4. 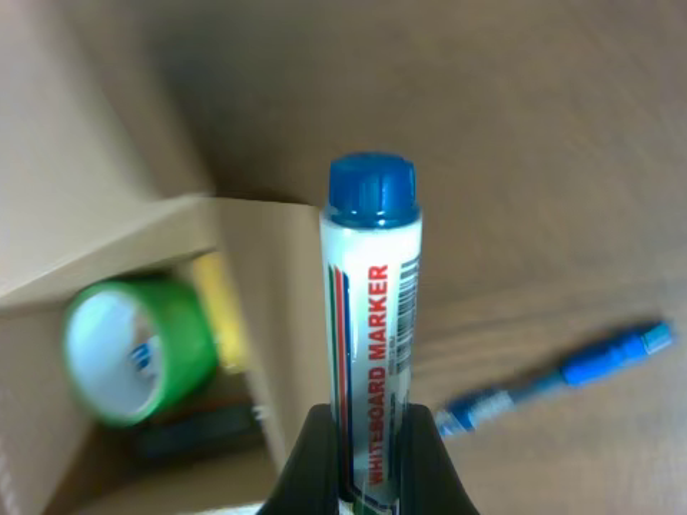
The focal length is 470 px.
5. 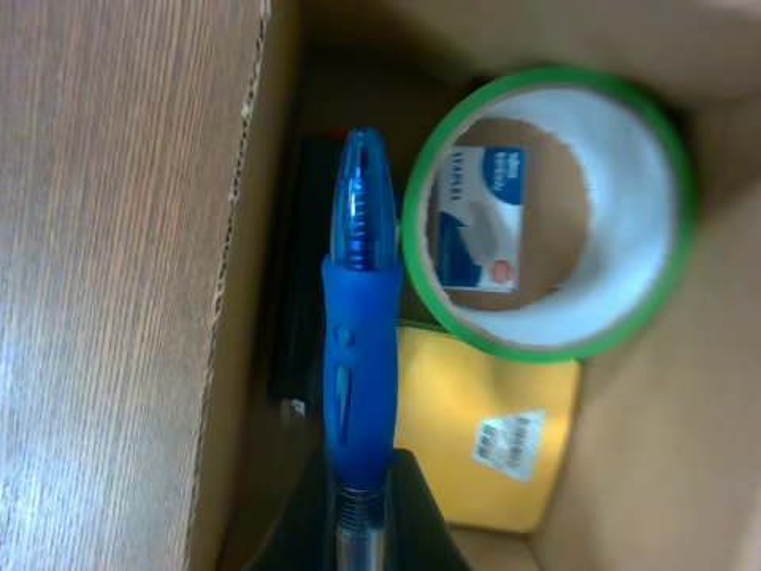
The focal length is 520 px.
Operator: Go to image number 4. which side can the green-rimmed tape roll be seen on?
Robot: Left.
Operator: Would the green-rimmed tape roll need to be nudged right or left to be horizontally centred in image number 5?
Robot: Left.
